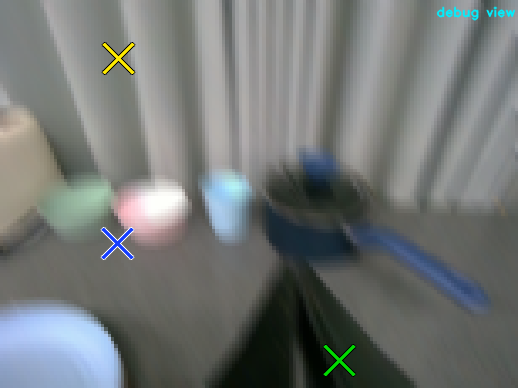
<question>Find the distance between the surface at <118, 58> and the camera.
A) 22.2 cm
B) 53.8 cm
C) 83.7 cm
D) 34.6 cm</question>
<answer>B</answer>
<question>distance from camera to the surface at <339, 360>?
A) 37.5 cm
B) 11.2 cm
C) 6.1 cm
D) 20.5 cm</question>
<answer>C</answer>
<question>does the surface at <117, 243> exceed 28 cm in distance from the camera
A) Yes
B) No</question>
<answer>A</answer>
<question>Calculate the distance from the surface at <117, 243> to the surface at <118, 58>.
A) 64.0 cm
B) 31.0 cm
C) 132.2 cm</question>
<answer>B</answer>
